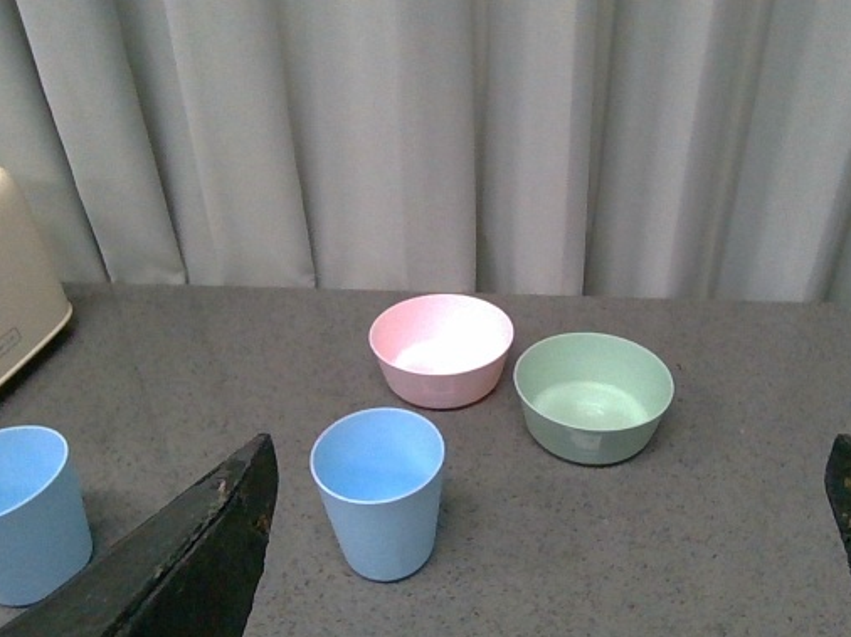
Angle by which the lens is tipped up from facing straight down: 59 degrees
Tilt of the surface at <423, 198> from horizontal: 85 degrees
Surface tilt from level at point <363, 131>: 88 degrees
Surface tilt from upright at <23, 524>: 5 degrees
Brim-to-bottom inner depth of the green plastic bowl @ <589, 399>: 45 millimeters
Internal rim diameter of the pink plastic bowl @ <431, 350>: 114 millimeters
